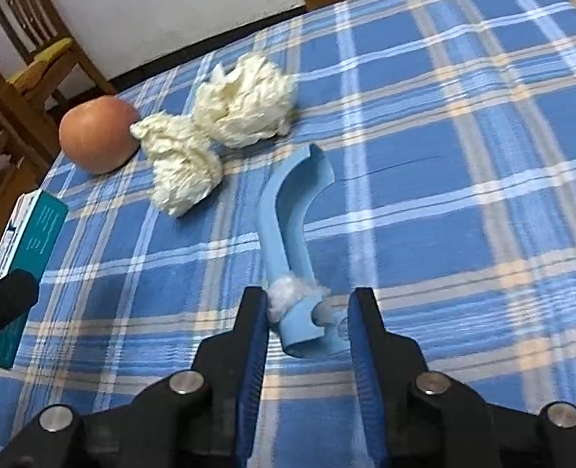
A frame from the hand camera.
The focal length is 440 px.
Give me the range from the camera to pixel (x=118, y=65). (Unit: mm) approx. 1803 mm
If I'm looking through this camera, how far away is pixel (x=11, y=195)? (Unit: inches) approx. 36.8 in
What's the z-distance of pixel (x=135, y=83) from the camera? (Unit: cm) approx. 188.0 cm
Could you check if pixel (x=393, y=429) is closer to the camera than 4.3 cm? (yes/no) no
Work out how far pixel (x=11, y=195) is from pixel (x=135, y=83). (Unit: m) approx. 1.128 m
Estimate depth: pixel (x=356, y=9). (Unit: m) approx. 0.365 m
